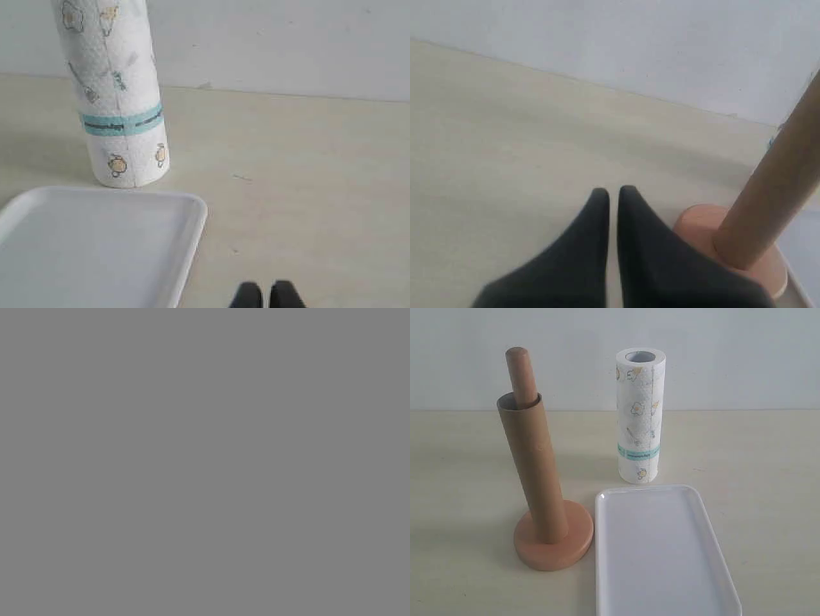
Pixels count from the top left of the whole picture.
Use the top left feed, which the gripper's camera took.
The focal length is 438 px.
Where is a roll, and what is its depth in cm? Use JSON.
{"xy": [114, 98], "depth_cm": 41.5}
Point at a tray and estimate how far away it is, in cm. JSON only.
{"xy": [178, 242], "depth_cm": 39.8}
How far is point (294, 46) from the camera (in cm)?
63.2
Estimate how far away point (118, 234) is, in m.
0.408
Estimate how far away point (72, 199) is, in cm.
45.2
